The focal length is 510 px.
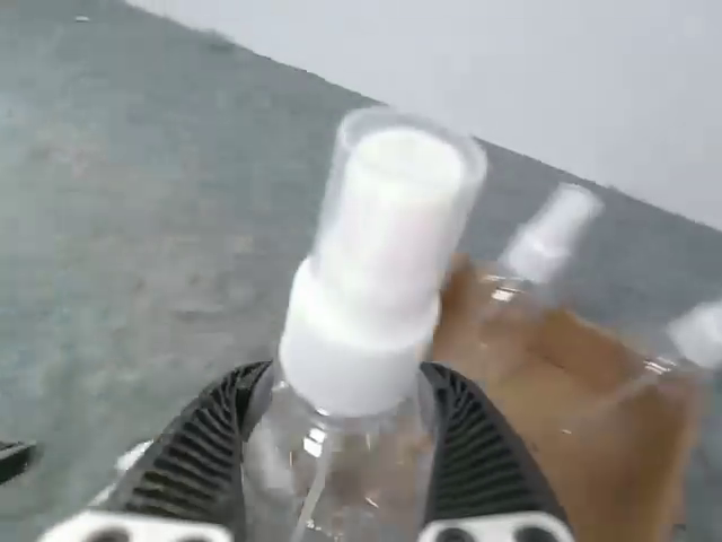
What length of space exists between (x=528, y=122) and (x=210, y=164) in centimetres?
31.8

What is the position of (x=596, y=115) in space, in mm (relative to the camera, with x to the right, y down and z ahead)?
(215, -149, 489)

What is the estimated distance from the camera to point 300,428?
116mm

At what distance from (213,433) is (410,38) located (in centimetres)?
49.3

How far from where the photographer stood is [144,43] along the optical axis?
52.8 centimetres

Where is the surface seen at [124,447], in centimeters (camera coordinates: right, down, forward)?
(-13.4, 9.6, 27.8)

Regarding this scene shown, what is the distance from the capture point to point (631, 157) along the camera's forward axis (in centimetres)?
50.4

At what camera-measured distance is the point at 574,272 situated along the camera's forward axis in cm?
43.8

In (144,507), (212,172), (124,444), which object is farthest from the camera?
(212,172)

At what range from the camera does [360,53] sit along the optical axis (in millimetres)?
544

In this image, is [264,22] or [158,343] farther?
[264,22]

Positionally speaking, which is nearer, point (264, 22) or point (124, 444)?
point (124, 444)

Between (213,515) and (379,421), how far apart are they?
4.2 centimetres

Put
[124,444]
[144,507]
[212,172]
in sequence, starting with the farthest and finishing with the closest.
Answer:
[212,172], [124,444], [144,507]

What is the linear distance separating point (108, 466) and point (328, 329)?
238 mm

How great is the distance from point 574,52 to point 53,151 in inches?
17.81

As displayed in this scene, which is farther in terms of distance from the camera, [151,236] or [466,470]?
[151,236]

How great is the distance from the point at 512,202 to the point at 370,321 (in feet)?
1.428

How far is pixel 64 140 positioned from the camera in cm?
42.6

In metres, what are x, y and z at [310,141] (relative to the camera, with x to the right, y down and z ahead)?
(-0.055, -0.118, 0.463)

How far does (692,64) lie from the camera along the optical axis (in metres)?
0.423

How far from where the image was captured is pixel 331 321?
3.80 inches

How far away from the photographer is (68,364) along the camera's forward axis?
0.302 meters
